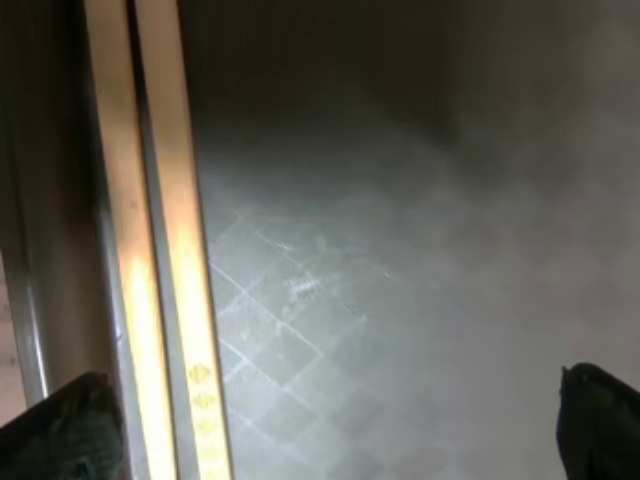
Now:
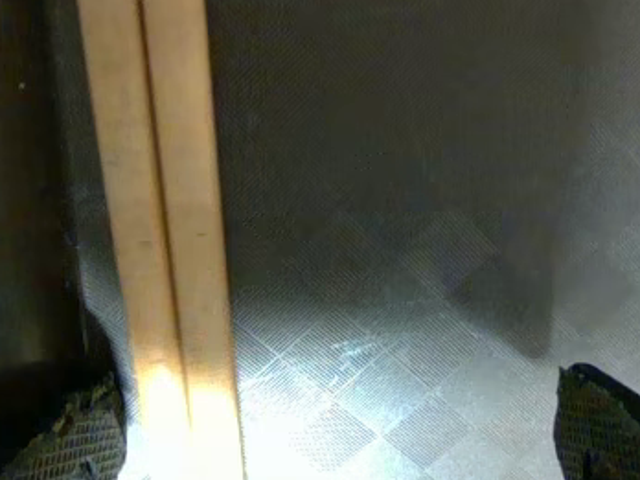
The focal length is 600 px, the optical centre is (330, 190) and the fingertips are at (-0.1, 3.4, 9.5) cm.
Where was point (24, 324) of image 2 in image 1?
[64, 267]
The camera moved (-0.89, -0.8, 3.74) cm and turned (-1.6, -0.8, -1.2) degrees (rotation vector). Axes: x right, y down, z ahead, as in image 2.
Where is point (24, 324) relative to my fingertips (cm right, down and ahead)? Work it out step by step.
In image 1: (64, 267)
Lens distortion: small
Without the rotation = (64, 267) rotated by (1.6, 0.8, 1.2) degrees = (73, 244)
Disparity in y = 244 - 324 = -80 px
Pixels from centre = 244 - 190 = 54 px
Depth = (focal length * move down - pixels from centre * move ahead) / disparity = (600 * (-0.8) - 54 * 3.74) / (-80) = (-480 - 201.96) / (-80) = -681.96 / (-80) = 8.5 cm
Right of the camera = (x - centre x) * depth / focal length = (24 - 330) * 8.5 / 600 = -4.3 cm
Down from the camera = (y - centre y) * depth / focal length = (324 - 190) * 8.5 / 600 = 1.9 cm
Offset = (right, down, depth) - fingertips = (-4.3, 1.9, 8.5) - (-0.1, 3.4, 9.5) = (-4.2, -1.5, -1.0) cm
Would closing now pinch that exact spot? maybe
